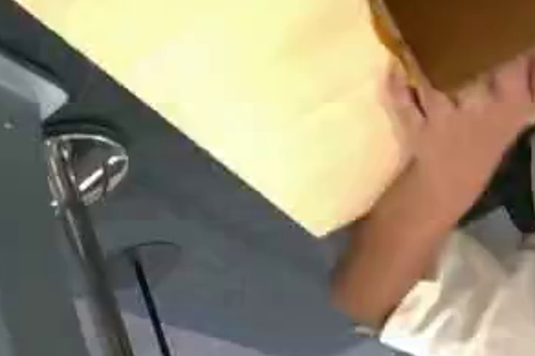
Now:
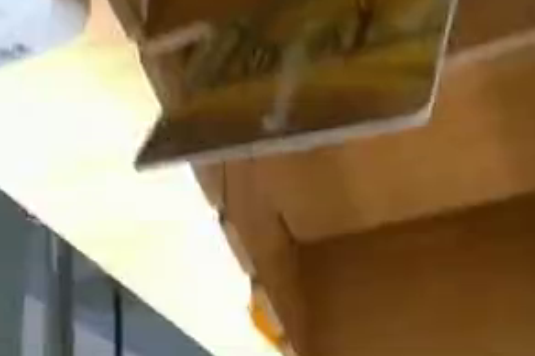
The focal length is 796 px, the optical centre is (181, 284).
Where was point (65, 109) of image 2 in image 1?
out of view
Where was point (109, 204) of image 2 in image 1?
[188, 61]
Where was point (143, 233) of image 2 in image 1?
[217, 87]
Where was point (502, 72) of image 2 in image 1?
out of view
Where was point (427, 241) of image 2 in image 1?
out of view
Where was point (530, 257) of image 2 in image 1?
out of view
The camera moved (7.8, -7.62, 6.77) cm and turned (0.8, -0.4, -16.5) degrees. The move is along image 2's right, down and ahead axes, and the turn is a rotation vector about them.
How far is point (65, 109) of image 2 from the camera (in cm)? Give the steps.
In image 1: out of view, so can't triangulate
Depth by eye ≈ 31.9 cm
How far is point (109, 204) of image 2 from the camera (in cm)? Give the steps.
In image 1: (188, 61)
Lens distortion: small
Corrected for the turn = (188, 61) rotated by (-0.8, 0.4, 16.5) degrees = (255, 85)
Shift in x = 255 − 109 = 146 px
Pixels from centre = 255 − 181 = 74 px
Depth = (focal length × move right − pixels from centre × move ahead) ÷ shift = (796 × 7.8 − 74 × 6.77) ÷ 146 = (6208.8 − 500.98) ÷ 146 = 5707.82 ÷ 146 = 39.1 cm
